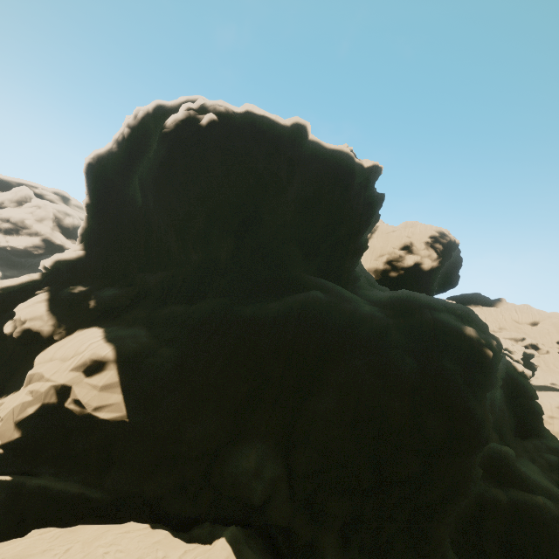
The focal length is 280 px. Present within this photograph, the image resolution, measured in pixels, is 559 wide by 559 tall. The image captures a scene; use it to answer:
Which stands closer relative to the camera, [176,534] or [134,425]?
[176,534]

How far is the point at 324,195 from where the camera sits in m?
34.2

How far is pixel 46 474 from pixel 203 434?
33.2 feet

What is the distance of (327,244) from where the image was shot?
35469 mm

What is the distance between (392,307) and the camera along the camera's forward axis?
1138 inches

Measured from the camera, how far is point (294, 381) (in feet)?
82.0

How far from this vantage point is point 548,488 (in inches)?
926

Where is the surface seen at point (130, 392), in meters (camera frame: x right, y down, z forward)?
(-10.82, 8.22, 20.31)

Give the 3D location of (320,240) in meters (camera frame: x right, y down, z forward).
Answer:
(5.18, -4.85, 34.88)

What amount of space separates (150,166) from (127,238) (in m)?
8.37

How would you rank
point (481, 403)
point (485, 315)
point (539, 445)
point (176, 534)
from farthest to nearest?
point (485, 315)
point (539, 445)
point (481, 403)
point (176, 534)

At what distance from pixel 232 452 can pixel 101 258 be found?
22801mm

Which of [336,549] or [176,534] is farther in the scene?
[336,549]

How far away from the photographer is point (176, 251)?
31.8m

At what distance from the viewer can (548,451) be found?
31266 millimetres

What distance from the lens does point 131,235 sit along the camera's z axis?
3019cm

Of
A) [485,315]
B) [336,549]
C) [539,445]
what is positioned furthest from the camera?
[485,315]

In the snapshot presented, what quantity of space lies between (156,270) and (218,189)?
12.0 metres

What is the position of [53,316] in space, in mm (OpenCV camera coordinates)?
(-19842, 3262, 24562)

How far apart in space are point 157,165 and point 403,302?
90.5 ft

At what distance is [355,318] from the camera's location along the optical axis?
1059 inches

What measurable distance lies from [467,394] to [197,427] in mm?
19862

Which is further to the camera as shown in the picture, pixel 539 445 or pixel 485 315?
pixel 485 315
